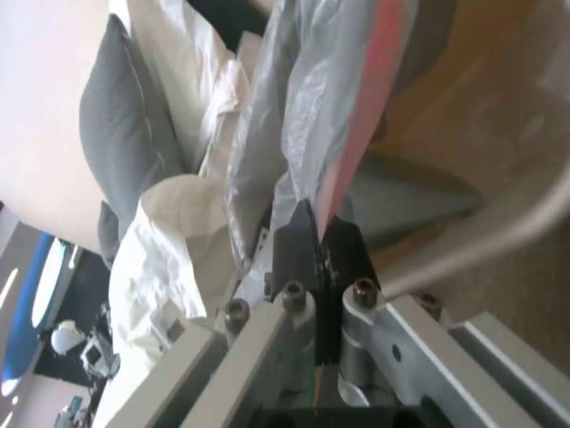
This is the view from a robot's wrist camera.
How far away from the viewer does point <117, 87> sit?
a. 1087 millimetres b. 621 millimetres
b
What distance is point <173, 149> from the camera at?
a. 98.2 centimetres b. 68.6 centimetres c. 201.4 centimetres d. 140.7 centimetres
b
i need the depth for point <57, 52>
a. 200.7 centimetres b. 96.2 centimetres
b
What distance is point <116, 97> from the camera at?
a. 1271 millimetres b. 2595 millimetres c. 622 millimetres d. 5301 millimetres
c
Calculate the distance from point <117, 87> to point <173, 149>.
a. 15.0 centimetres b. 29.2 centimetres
a
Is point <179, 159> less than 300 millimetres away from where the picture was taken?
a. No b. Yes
a
